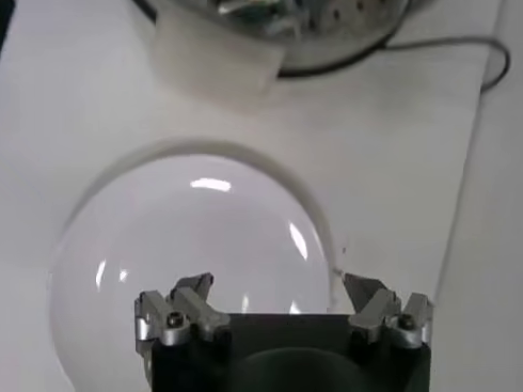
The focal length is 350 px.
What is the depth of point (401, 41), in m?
0.477
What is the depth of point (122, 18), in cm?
40.6
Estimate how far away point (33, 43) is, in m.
0.388
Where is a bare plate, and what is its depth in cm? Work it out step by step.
Location: (184, 246)
Edge pixels: (50, 313), (303, 210)
Span in the image = √((303 − 50)² + (313 − 210)²) = 273 px
Actual span ≈ 29.9 cm
Distance from the camera = focal length × actual span ÷ span in the image = 350 × 29.9 ÷ 273 = 38.3 cm
